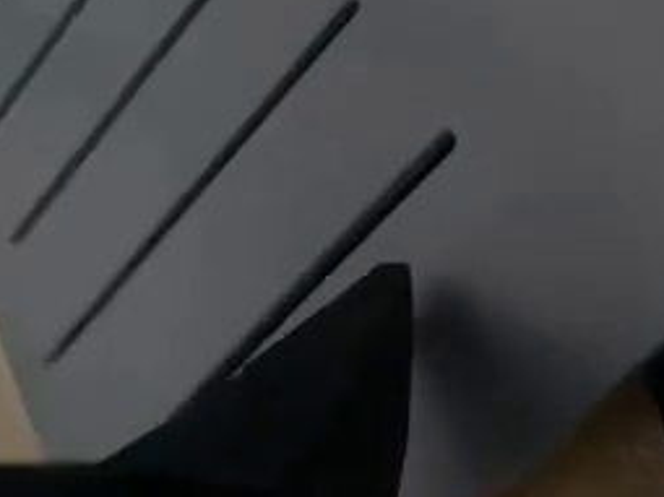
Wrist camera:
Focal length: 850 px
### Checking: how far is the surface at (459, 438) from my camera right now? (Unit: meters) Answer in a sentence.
The distance from the camera to the surface at (459, 438) is 0.117 m.

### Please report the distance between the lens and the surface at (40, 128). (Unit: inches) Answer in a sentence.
The camera sees the surface at (40, 128) at a depth of 7.7 in.

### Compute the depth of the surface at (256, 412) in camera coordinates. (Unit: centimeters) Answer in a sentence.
Measured from the camera, the surface at (256, 412) is 7.2 cm away.

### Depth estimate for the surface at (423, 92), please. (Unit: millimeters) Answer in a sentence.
From the viewpoint of this photo, the surface at (423, 92) is 126 mm away.

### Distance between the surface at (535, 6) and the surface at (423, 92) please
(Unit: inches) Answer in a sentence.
The direct distance between the surface at (535, 6) and the surface at (423, 92) works out to 0.9 in.

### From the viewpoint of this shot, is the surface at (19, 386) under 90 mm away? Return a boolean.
false

